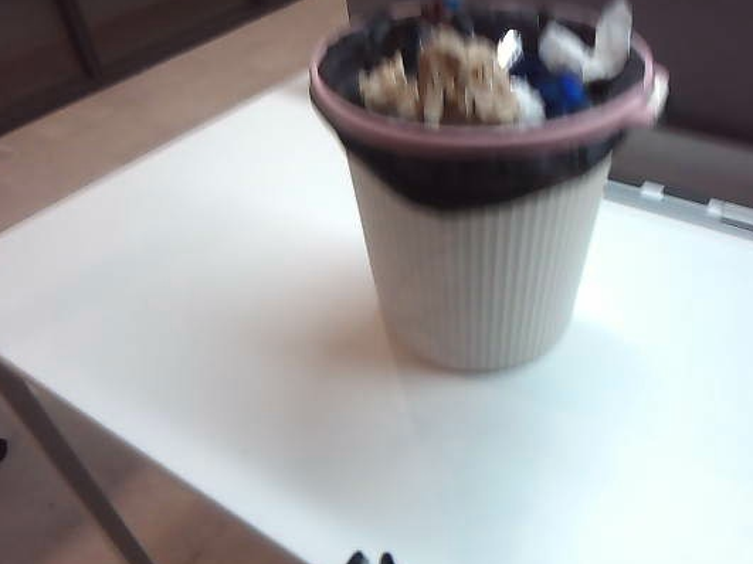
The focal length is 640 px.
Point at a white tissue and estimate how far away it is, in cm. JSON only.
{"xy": [563, 51], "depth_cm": 47.1}
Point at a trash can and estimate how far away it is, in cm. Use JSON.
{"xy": [478, 214], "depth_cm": 43.5}
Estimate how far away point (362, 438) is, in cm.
54.3
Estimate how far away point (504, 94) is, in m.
0.421
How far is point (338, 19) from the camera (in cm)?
350.3
